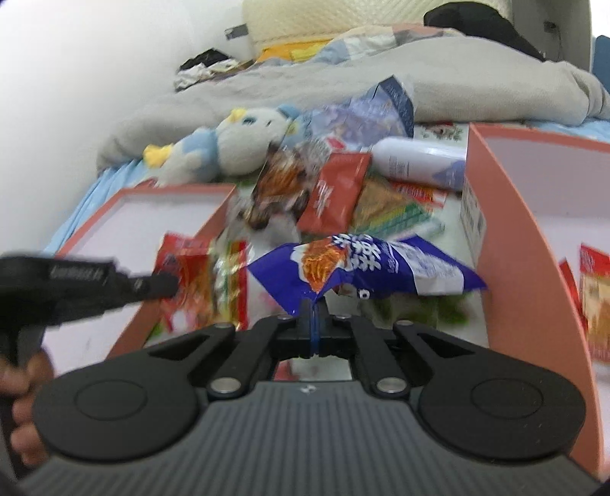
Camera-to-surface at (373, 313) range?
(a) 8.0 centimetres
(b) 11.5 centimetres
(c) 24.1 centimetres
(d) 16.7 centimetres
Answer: c
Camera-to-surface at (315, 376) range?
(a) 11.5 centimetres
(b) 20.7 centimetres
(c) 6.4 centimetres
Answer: b
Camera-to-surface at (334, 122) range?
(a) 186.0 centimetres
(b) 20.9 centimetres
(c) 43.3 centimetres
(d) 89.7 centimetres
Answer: c
